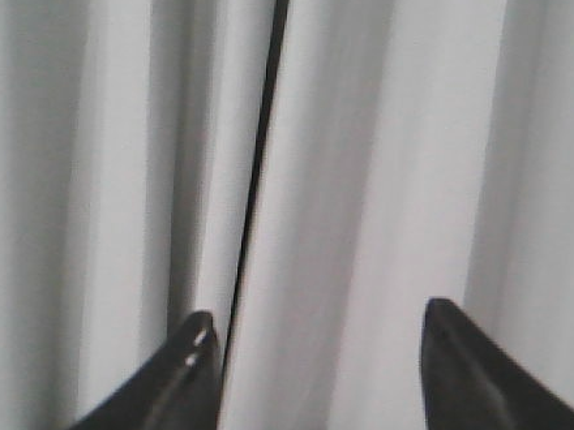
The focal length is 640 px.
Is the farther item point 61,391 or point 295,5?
point 61,391

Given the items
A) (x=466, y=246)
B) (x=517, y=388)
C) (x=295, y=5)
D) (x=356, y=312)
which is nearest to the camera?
(x=517, y=388)

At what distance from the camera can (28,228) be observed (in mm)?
650

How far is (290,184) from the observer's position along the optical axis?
62.0cm

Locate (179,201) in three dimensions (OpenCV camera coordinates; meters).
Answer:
(-0.108, -0.014, 0.652)

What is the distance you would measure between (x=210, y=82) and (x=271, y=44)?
6.9 cm

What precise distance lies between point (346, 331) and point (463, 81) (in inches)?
11.53

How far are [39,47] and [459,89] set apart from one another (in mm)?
399

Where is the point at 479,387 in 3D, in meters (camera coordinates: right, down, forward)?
(0.025, 0.022, 0.083)

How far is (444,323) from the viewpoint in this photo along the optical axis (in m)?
0.10

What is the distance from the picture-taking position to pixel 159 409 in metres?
0.08

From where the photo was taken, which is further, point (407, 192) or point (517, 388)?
point (407, 192)

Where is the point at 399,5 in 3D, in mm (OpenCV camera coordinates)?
(108, -201, 604)

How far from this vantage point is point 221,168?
0.61m

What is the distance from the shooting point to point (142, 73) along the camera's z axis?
58.7 centimetres

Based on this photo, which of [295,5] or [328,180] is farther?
[328,180]

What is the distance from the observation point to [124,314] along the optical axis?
2.143ft

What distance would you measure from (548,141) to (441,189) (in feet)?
0.40

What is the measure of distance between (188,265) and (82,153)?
154mm

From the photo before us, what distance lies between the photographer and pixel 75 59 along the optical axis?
63.0cm

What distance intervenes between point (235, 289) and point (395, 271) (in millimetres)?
166

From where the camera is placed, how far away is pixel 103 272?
2.142ft

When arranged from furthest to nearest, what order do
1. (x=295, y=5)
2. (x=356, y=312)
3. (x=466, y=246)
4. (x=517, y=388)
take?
1. (x=356, y=312)
2. (x=466, y=246)
3. (x=295, y=5)
4. (x=517, y=388)
